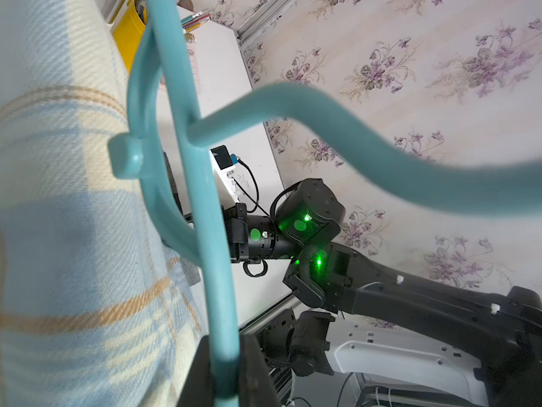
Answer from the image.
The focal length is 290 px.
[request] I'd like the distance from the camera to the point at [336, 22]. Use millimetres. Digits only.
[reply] 770
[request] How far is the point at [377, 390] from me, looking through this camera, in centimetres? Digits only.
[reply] 78.1
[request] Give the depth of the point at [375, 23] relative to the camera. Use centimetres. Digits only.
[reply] 72.6
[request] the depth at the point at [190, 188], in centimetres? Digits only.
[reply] 6.7
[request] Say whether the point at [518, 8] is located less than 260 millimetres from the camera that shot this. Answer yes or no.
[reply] No.
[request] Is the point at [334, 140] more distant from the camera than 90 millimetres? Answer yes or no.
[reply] No.
